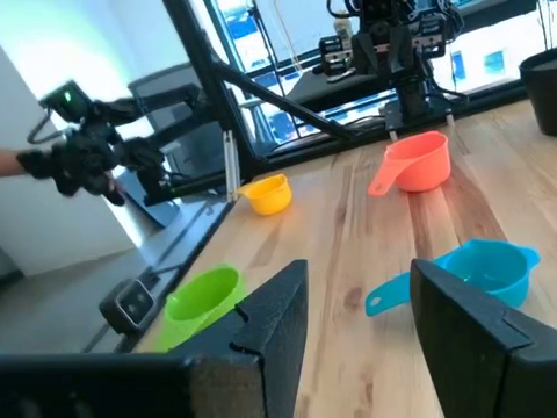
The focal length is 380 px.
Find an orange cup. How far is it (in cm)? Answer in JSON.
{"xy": [416, 166], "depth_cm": 47.7}
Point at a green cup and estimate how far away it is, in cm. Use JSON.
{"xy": [207, 297], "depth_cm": 39.8}
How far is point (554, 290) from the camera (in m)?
0.295
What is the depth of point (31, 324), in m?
2.548
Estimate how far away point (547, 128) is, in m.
0.519
